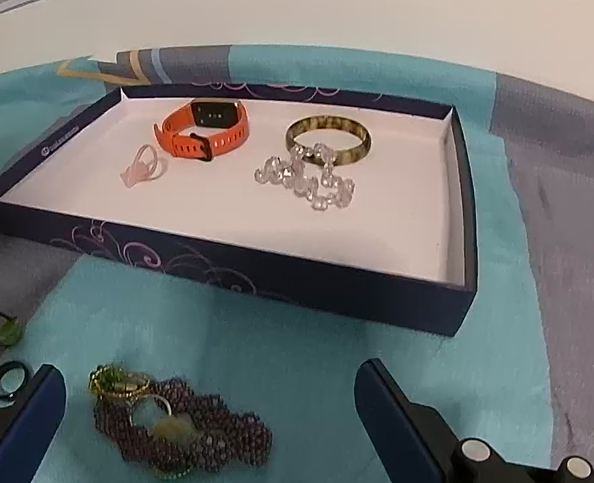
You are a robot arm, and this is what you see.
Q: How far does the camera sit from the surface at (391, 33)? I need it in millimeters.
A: 335 mm
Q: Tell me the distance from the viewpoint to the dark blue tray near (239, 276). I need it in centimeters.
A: 18.3 cm
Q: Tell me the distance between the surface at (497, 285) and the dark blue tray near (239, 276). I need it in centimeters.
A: 13.1 cm
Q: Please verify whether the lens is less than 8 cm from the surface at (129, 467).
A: No
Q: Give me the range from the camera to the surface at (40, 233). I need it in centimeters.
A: 21.2 cm
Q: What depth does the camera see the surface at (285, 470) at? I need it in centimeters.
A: 12.9 cm
